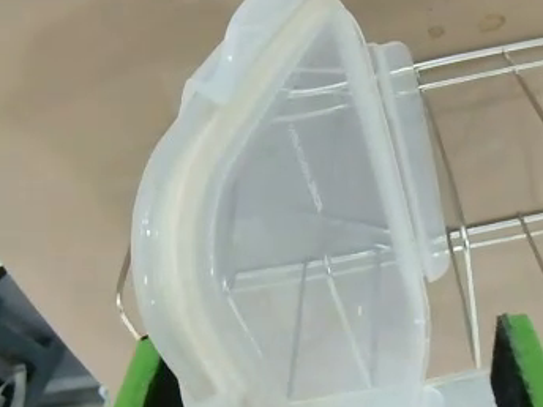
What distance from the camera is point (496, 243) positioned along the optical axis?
275mm

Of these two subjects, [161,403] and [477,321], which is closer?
[161,403]

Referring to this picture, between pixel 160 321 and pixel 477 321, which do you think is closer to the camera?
pixel 160 321

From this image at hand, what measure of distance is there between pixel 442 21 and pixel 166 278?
16.6 centimetres

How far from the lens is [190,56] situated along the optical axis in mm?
233

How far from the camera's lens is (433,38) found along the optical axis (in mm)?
218

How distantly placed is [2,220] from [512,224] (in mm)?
269

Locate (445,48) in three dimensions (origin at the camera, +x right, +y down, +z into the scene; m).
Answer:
(0.069, -0.063, 0.220)

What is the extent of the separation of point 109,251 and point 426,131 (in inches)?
6.87

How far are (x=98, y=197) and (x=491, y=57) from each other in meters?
0.195

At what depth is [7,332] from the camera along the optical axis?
167.9 cm

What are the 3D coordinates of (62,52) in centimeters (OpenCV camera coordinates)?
(-9.3, -6.5, 23.6)

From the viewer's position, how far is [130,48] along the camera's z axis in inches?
9.16

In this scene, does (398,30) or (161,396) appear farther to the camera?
(398,30)

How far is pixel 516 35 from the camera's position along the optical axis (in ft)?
0.696

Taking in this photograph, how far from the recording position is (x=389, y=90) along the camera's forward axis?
230 mm

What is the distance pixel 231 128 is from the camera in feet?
0.363

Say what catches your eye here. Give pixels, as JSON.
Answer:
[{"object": "translucent lid", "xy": [303, 235]}]
